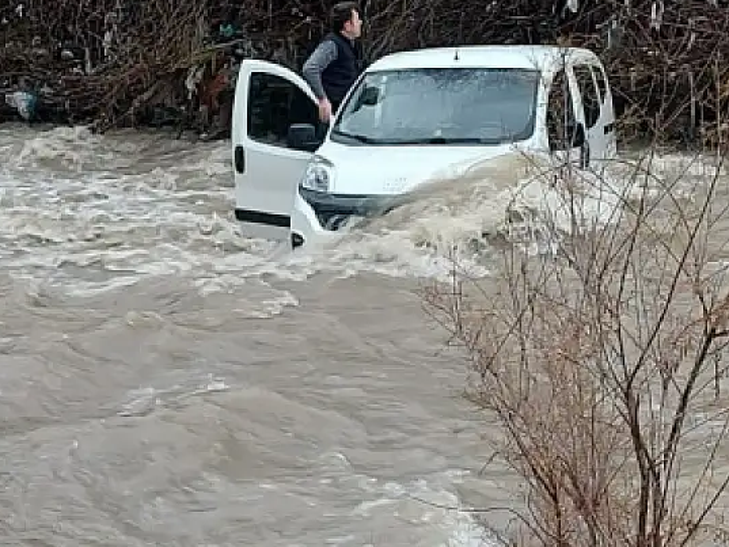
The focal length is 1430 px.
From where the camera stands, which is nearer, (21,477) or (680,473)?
(680,473)

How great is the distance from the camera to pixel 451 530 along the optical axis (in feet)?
17.7

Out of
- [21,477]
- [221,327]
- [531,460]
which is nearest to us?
[531,460]

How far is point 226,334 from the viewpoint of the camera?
26.6ft

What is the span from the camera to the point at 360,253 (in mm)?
8613

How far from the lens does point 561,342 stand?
3.37 meters

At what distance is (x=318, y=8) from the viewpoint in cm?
1737

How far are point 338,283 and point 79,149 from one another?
8.45 metres

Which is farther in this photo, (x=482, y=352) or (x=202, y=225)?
(x=202, y=225)

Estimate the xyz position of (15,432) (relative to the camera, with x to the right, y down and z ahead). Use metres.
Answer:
(-1.63, 0.74, 6.87)

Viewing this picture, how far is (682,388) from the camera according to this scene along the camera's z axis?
11.8ft

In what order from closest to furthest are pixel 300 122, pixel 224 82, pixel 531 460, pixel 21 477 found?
pixel 531 460, pixel 21 477, pixel 300 122, pixel 224 82

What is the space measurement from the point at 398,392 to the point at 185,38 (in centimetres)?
1081

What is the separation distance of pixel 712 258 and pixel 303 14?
1342 centimetres

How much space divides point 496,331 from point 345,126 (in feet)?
18.2

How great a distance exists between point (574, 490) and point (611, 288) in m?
0.57

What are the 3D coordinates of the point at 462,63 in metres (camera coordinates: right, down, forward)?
(0.64, -1.39, 9.39)

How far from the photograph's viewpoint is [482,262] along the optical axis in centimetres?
747

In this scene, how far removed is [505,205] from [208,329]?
72.7 inches

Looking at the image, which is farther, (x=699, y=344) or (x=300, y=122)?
(x=300, y=122)

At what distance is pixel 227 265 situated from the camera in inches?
379

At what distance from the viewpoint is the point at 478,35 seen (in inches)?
655

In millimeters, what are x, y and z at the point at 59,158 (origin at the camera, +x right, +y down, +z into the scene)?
(-3312, -1257, 15800)
